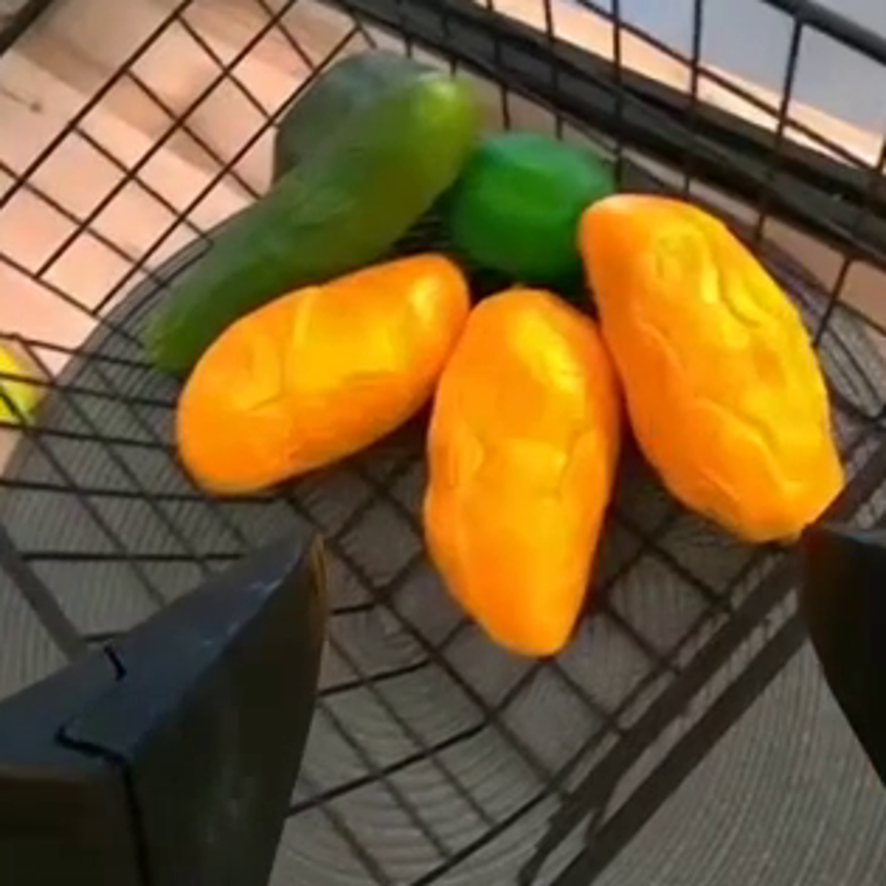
Q: If the image is covered over from the bottom upward, is the orange-yellow fruit at (316, 375) hidden before the cucumber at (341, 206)?
[1] no
[2] yes
A: 2
Q: Which of the orange-yellow fruit at (316, 375) or the cucumber has the larger y coordinate if y increases upward in the image?
[1] the cucumber
[2] the orange-yellow fruit
A: 1
